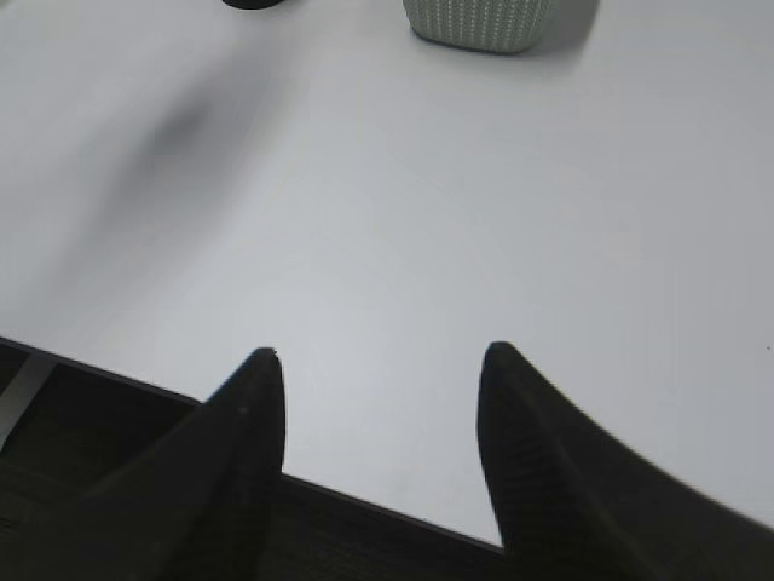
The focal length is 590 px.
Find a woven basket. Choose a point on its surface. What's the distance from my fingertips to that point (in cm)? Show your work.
Where the fingertips would meet: pixel (384, 392), depth ≈ 12.1 cm
Woven basket: pixel (481, 24), depth ≈ 49.6 cm
Ahead = object depth − fingertip depth = 49.6 − 12.1 = 37.5 cm
Right of the fingertips ≈ 7.8 cm
Down from the fingertips ≈ -22.8 cm
Straight-line distance = √(ahead² + right² + down²) = √(37.5² + 7.8² + (-22.8)²) = 44.6 cm
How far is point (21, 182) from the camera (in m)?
0.456
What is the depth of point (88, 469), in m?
1.042
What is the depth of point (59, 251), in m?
0.419
